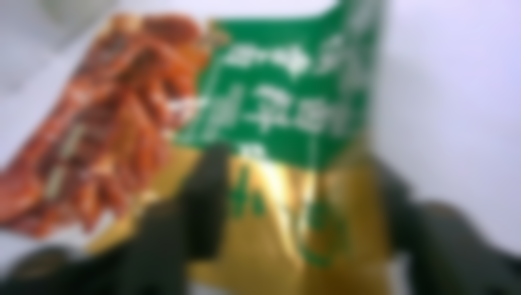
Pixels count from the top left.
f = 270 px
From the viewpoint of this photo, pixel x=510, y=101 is 0.137 m away.
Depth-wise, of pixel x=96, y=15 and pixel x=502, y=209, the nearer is pixel x=502, y=209.
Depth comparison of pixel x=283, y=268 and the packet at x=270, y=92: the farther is the packet at x=270, y=92.
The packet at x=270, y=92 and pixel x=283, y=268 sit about 0.088 m from each other.
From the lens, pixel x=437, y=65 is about 0.152 m away.
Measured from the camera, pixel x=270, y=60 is 0.158 m away.
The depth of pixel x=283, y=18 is 0.190 m.
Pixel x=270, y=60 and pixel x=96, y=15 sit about 0.161 m from each other.
